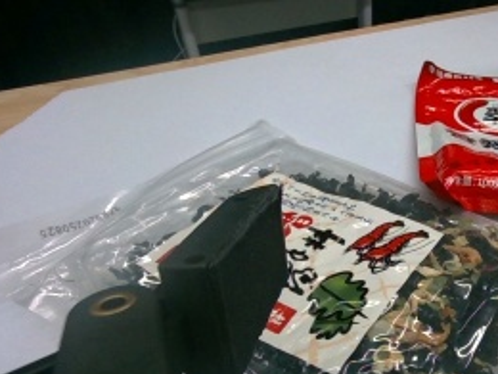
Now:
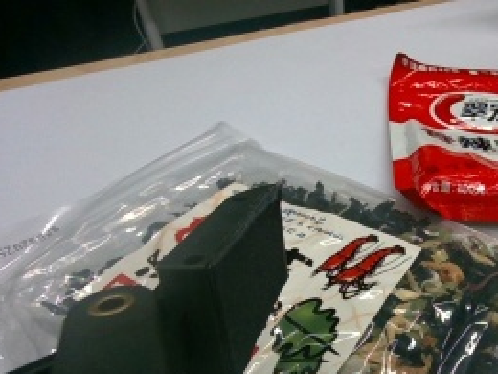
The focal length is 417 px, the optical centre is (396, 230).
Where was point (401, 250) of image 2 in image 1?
[425, 234]
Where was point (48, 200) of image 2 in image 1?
[110, 184]
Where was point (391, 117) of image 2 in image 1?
[418, 120]
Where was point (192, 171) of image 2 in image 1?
[236, 162]
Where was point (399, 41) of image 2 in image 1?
[426, 50]
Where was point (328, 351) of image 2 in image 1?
[358, 315]
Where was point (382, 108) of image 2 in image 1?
[409, 111]
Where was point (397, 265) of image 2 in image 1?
[421, 247]
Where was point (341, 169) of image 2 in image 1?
[372, 164]
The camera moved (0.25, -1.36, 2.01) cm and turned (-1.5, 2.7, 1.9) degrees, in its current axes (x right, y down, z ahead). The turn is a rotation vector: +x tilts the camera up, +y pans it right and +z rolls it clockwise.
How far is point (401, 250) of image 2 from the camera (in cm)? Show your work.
Same point in image 1: (425, 234)
Lens distortion: small
Without the rotation = (425, 234) rotated by (1.5, -2.7, -1.9) degrees = (405, 222)
Parallax in y = 222 - 250 = -28 px
Pixels from centre = 222 - 230 = -8 px
Depth = (focal length * move down - pixels from centre * move ahead) / parallax = (417 * (-1.36) - (-8) * 2.01) / (-28) = (-567.12 - (-16.08)) / (-28) = -551.04 / (-28) = 19.7 cm
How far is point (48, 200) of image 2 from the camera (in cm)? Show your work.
Same point in image 1: (110, 184)
Lens distortion: small
Without the rotation = (110, 184) rotated by (1.5, -2.7, -1.9) degrees = (78, 181)
Parallax in x = 78 - 48 = 30 px
Pixels from centre = 78 - 396 = -318 px
Depth = (focal length * move right - pixels from centre * move ahead) / parallax = (417 * 0.25 - (-318) * 2.01) / 30 = (104.25 - (-639.18)) / 30 = 743.43 / 30 = 24.8 cm
